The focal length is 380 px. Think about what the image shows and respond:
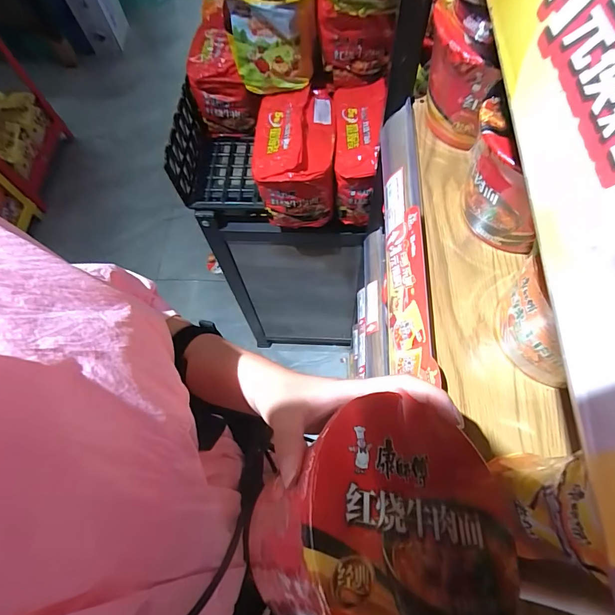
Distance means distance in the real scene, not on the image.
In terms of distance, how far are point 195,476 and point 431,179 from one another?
365mm

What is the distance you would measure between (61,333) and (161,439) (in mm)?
80

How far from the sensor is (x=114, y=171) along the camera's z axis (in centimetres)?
191.4

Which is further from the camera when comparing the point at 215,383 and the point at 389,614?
the point at 215,383

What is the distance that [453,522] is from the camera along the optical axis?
196mm

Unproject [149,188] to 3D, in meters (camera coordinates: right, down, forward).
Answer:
(-0.730, -0.548, 1.818)

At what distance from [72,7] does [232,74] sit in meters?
2.051

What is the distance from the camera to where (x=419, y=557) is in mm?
176

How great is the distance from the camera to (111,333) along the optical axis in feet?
0.673

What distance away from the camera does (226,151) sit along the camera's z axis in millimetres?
813

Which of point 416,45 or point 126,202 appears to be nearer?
point 416,45

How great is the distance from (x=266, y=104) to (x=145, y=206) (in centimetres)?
132.5

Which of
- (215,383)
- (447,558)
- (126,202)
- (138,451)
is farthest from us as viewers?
(126,202)

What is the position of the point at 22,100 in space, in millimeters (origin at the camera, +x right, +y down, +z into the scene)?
(-1179, -856, 1664)

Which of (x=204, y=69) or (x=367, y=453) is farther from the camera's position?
(x=204, y=69)

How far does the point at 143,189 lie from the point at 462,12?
5.859 ft

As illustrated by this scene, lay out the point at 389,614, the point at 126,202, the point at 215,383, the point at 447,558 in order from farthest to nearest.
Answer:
the point at 126,202 > the point at 215,383 > the point at 447,558 > the point at 389,614

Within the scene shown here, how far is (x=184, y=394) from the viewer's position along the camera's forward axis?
24.9cm

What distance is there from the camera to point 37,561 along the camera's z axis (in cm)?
15.5

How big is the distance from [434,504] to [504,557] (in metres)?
0.050

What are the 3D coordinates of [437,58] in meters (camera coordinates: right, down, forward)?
(0.124, -0.234, 0.361)

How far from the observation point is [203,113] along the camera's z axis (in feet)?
2.573

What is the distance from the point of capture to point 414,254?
0.370m
